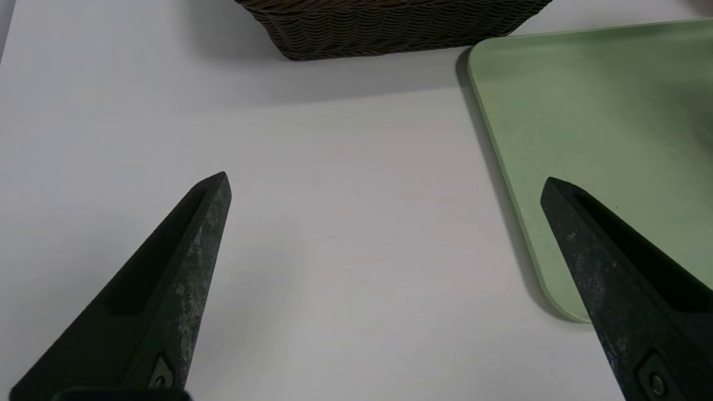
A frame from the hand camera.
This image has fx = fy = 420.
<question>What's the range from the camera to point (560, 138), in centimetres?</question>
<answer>About 36.9 cm</answer>
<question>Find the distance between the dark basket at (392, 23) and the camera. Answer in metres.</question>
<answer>About 0.354 m</answer>
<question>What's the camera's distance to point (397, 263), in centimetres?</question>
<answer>About 31.6 cm</answer>
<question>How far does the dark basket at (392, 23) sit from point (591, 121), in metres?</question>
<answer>About 0.199 m</answer>
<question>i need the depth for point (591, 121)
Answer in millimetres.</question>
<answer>About 378 mm</answer>
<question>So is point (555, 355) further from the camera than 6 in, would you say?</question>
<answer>Yep</answer>
